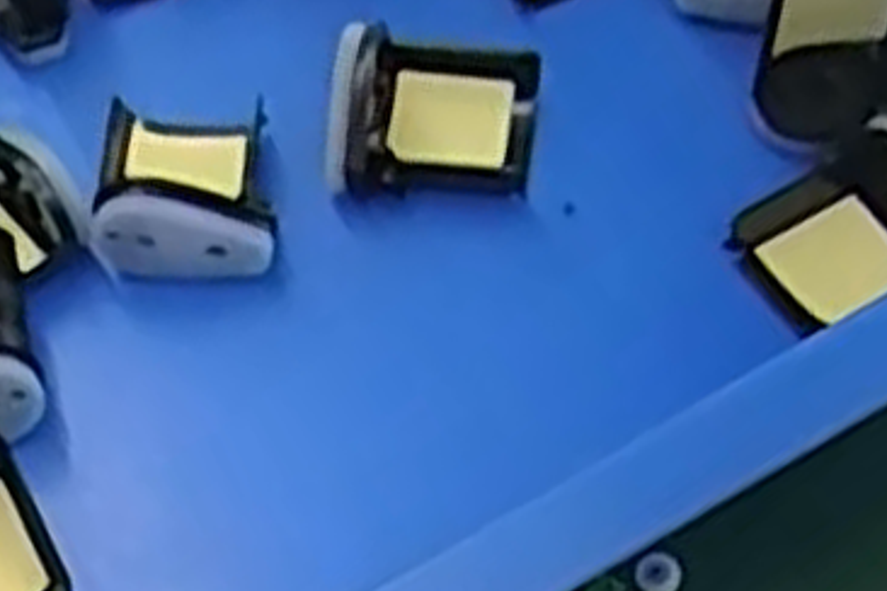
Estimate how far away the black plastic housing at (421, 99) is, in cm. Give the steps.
Opposite edges: (329, 110), (537, 110)
Real span ≈ 4.3 cm
Span in pixels = 537 - 329 = 208 px
Focal length ≈ 1690 px
Depth = focal length × real span / span in pixels = 1690 × 4.3 / 208 = 34.9 cm
